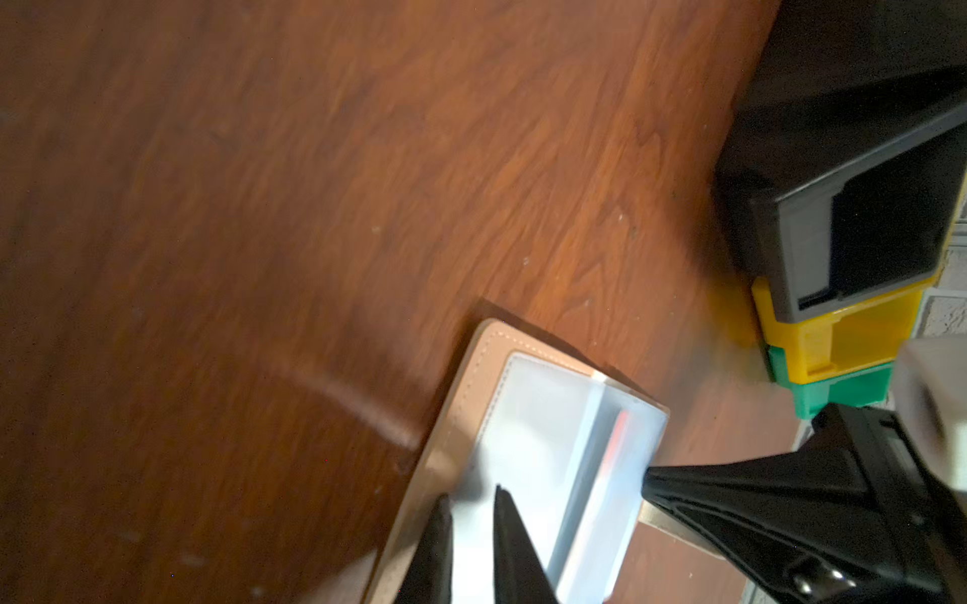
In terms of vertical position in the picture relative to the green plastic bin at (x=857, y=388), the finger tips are further down.
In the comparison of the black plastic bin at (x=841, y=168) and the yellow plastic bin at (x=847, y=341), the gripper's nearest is the black plastic bin.
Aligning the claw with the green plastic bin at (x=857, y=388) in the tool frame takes 15 in right and 5 in down.
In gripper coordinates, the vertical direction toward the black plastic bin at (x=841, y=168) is up.
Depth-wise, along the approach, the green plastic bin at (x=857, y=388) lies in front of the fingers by 8 in.
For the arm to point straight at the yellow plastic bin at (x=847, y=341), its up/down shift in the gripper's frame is 2 in down.
